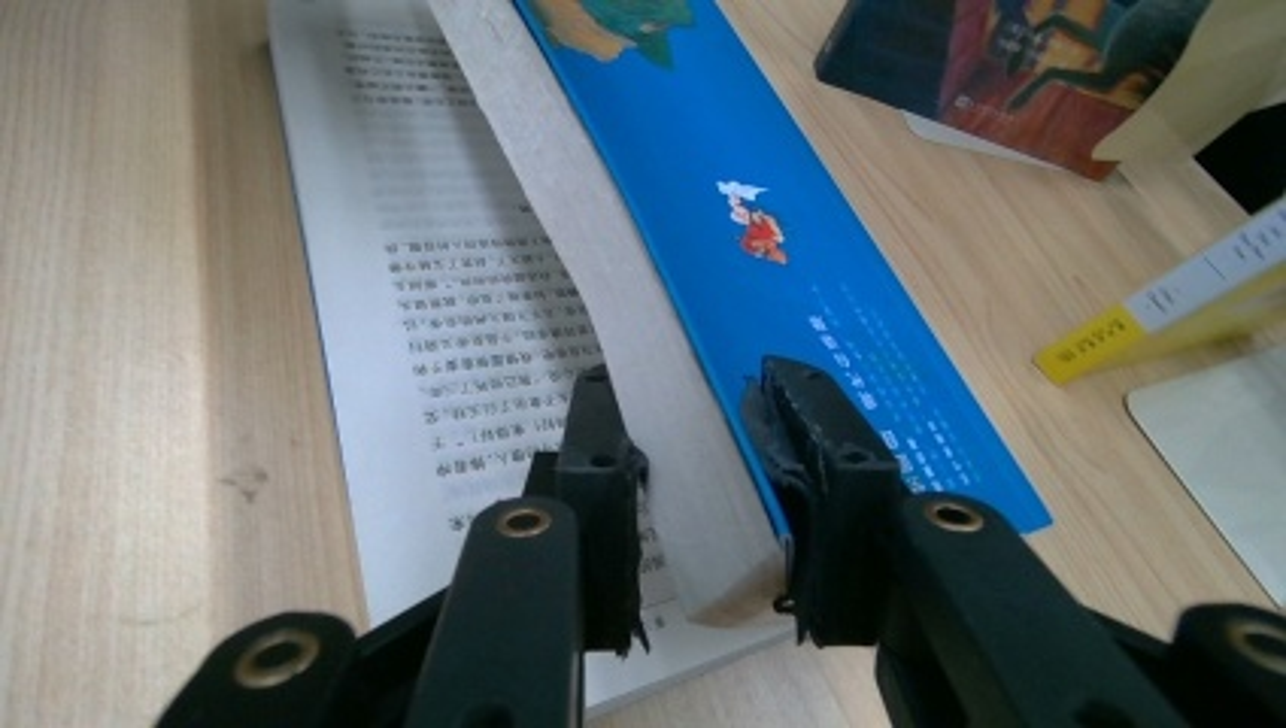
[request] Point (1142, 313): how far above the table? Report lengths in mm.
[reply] 41mm.
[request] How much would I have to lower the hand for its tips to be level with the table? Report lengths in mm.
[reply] 69mm.
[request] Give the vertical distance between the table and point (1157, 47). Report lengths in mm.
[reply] 64mm.
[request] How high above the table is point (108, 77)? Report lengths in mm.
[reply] 0mm.
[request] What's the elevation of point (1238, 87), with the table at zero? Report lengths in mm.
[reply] 63mm.
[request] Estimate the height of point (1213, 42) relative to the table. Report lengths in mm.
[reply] 79mm.
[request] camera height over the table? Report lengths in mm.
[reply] 161mm.
